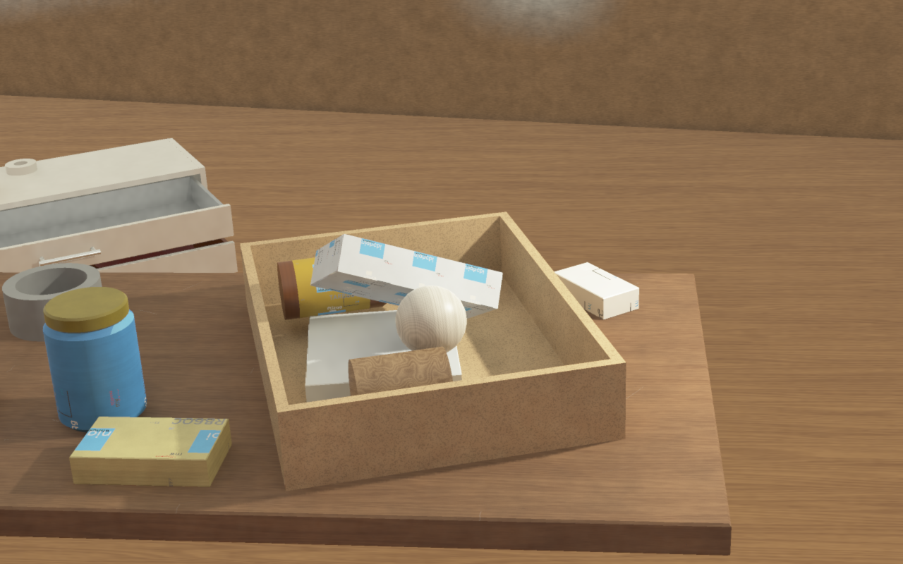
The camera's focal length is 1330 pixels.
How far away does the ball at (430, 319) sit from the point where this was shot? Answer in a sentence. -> Looking through the camera, the ball at (430, 319) is about 1.2 metres away.
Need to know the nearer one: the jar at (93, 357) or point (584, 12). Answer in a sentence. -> When the jar at (93, 357) and point (584, 12) are compared by distance to the camera, the closer is the jar at (93, 357).
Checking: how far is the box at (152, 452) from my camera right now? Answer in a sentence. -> The distance from the camera to the box at (152, 452) is 1.1 metres.
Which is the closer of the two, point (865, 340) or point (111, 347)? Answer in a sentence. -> When point (865, 340) and point (111, 347) are compared by distance to the camera, the closer is point (111, 347).
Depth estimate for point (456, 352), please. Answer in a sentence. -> The camera is separated from point (456, 352) by 1.3 metres.
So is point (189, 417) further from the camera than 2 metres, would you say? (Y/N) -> N
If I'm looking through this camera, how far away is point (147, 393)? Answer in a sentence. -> Seen from the camera, point (147, 393) lies at a depth of 1.3 metres.
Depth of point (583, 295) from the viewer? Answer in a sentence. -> The camera is separated from point (583, 295) by 1.4 metres.
